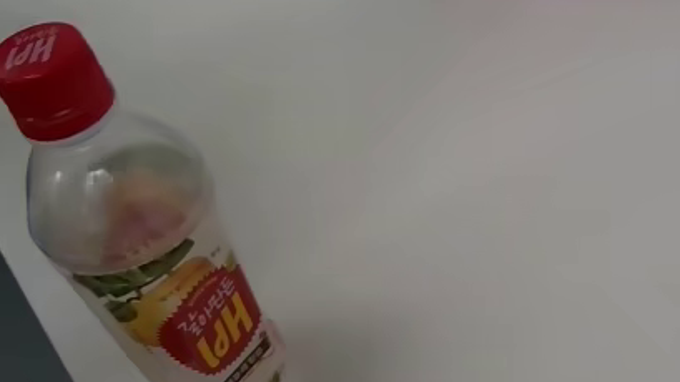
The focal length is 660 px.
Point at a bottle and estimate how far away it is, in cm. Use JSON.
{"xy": [148, 264], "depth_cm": 22.8}
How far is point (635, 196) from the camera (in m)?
0.386
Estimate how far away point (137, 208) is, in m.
0.218
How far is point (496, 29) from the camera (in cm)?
50.8
